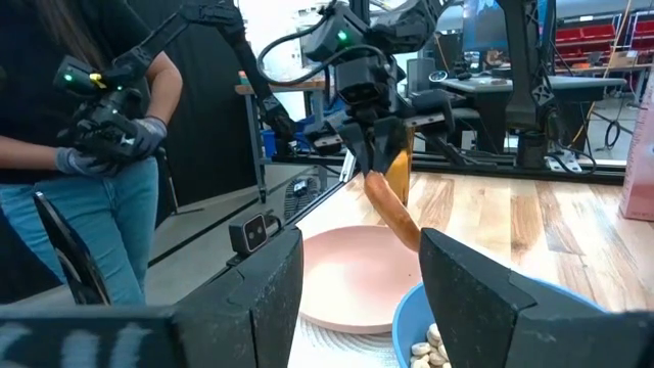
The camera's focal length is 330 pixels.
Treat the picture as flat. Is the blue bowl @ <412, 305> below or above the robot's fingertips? Below.
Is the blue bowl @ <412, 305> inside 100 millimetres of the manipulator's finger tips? No.
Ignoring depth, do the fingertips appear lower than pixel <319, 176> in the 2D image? Yes.
